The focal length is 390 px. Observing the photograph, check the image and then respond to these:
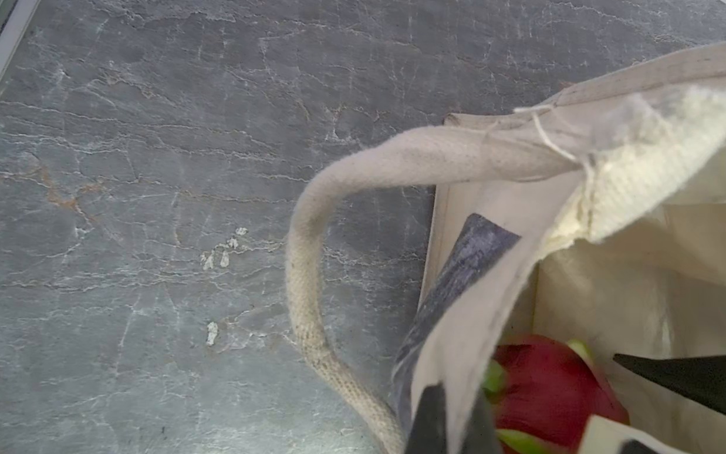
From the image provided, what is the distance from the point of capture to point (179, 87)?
31.9 cm

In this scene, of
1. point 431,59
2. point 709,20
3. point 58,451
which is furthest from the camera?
point 709,20

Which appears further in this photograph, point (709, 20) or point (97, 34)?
point (709, 20)

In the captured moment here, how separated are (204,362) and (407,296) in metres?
0.149

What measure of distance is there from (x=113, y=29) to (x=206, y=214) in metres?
0.141

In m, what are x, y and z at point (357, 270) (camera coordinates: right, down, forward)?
(-0.001, 0.031, 0.328)

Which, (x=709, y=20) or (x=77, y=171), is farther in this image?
(x=709, y=20)

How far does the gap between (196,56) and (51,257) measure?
0.157 meters

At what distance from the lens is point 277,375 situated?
0.318 metres

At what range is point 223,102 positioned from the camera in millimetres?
322

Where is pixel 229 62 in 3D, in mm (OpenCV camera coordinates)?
(-100, -121, 324)

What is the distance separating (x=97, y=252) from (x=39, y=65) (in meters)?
0.126

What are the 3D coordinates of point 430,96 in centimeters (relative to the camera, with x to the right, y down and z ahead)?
(6.1, -11.0, 34.3)

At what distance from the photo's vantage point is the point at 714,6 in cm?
39.6

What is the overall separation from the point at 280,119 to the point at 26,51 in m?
0.165

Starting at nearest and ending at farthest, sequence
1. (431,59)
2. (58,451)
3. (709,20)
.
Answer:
(58,451)
(431,59)
(709,20)

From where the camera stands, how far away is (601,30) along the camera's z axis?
371 mm

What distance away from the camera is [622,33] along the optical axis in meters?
0.374

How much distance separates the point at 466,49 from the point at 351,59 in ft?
0.356

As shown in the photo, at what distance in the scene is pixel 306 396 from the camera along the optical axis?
320 mm

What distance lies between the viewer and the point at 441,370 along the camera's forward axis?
0.091 meters

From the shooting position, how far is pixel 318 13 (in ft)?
1.095

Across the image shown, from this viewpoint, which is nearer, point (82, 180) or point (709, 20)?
point (82, 180)
